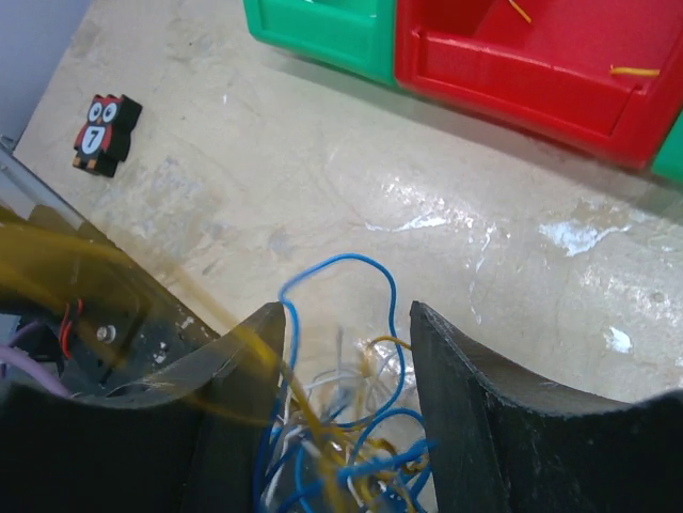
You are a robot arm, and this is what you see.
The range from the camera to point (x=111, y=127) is 34.7 cm.
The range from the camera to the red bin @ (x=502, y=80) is 17.3 cm.
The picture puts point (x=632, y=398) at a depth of 16.3 cm.
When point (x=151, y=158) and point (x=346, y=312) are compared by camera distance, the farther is point (x=151, y=158).
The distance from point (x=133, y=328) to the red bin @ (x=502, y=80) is 27.6 cm.
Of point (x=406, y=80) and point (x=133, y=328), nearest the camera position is point (x=406, y=80).
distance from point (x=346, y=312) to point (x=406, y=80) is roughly 12.2 cm
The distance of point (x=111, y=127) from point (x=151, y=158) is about 4.5 cm.
